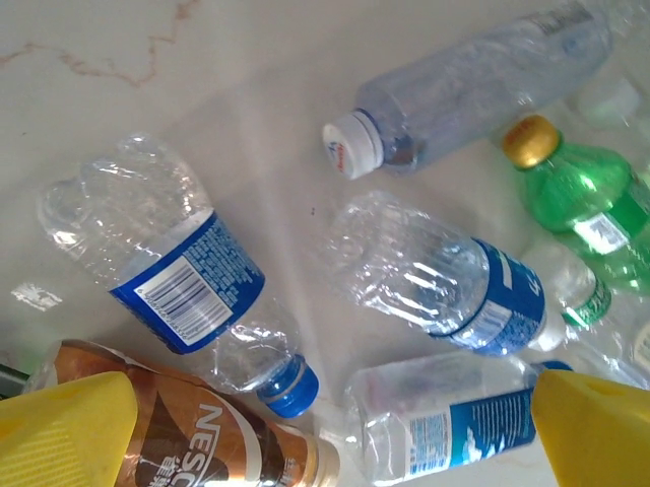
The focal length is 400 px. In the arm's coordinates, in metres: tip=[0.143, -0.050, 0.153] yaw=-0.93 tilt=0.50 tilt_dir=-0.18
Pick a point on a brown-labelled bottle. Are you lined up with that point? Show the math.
Brown-labelled bottle: at (203, 436)
Going straight down, the gripper lands at: (256, 300)
Gap right in the picture: about -0.026 m
Gap up in the picture: about -0.060 m
Picture right, in the arm's axes = (cos(yaw), sin(yaw)) = (cos(-0.93), sin(-0.93)) = (0.598, -0.802)
Picture up, in the arm's axes = (-sin(yaw), cos(yaw)) = (0.802, 0.598)
Move = gap right * picture right + gap up * picture up = -0.026 * (0.598, -0.802) + (-0.060) * (0.802, 0.598) = (-0.064, -0.015) m
Target = tip + move = (0.143, -0.050) + (-0.064, -0.015) = (0.079, -0.065) m
Distance to move = sqrt((-0.064)^2 + (-0.015)^2) = 0.066 m
Lined up (within 0.02 m)? 0.066 >= 0.02, so no
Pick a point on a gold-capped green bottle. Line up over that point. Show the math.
Gold-capped green bottle: at (583, 203)
Going straight down, the gripper lands at: (256, 300)
Gap right in the picture: about 0.200 m
Gap up in the picture: about 0.038 m
Picture right, in the arm's axes = (cos(yaw), sin(yaw)) = (cos(-0.93), sin(-0.93)) = (0.598, -0.802)
Picture up, in the arm's axes = (-sin(yaw), cos(yaw)) = (0.802, 0.598)
Move = gap right * picture right + gap up * picture up = 0.200 * (0.598, -0.802) + 0.038 * (0.802, 0.598) = (0.150, -0.138) m
Target = tip + move = (0.143, -0.050) + (0.150, -0.138) = (0.293, -0.188) m
Distance to move = sqrt(0.150^2 + (-0.138)^2) = 0.204 m
Lined up before moving (within 0.02 m)? 0.204 >= 0.02, so no
